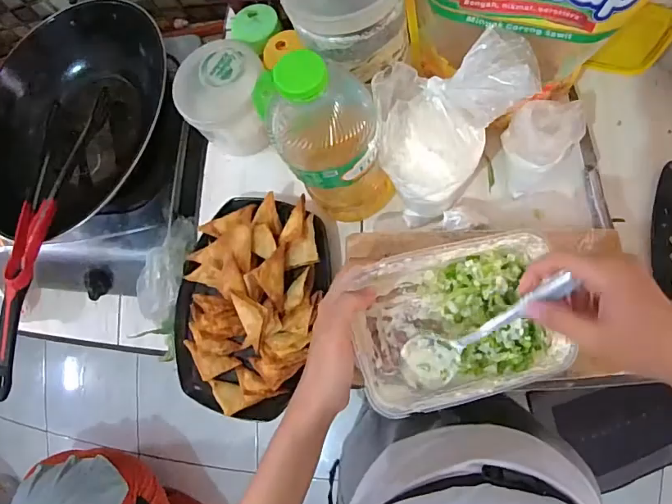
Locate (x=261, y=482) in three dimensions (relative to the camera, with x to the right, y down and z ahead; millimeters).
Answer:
(-60, 177, 357)

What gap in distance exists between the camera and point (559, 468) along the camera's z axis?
1.391 ft

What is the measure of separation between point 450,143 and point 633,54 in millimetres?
258

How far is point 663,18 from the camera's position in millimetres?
378

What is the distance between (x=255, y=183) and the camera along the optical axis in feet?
1.752

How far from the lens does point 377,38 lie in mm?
348

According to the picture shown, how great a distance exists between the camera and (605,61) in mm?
479

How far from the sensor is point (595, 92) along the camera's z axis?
49.2 cm

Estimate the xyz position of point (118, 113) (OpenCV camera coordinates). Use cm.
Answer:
(-31.0, -19.0, 64.4)

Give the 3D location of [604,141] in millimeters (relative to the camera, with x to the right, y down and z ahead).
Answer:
(290, -121, 483)

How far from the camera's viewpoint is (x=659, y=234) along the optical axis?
449 millimetres

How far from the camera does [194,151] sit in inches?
26.47

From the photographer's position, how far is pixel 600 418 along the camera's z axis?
122.7 centimetres

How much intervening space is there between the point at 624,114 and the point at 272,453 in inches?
19.44

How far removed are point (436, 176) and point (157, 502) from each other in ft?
3.744

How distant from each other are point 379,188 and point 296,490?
0.276 m

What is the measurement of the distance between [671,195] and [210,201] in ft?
1.648
